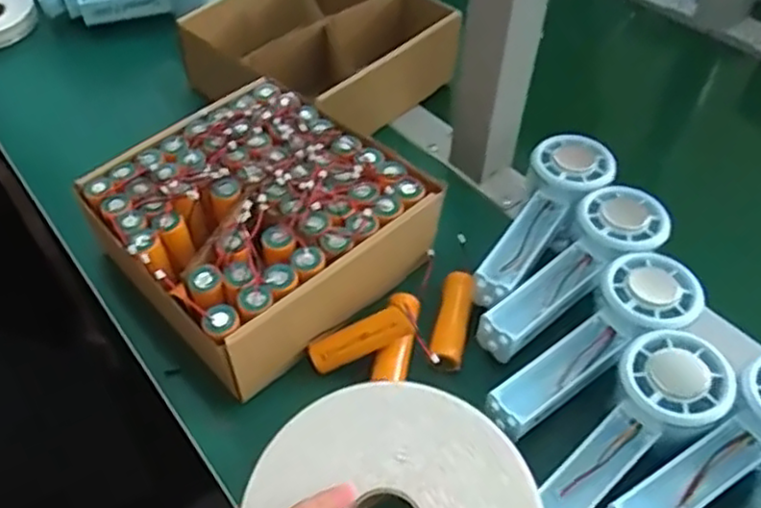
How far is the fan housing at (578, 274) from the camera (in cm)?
45.3
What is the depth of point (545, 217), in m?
0.47
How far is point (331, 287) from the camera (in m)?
0.46
